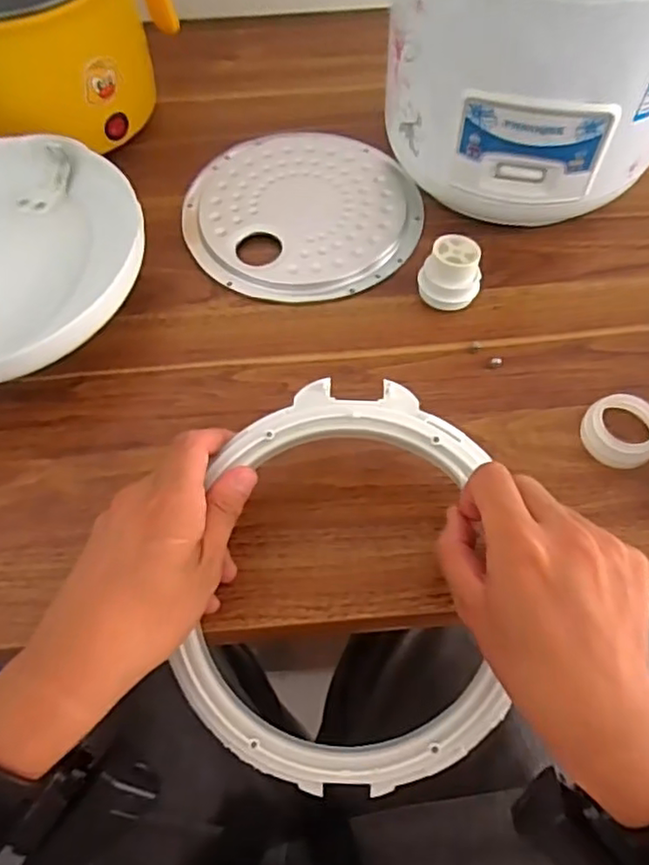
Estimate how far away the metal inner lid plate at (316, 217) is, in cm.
49.2
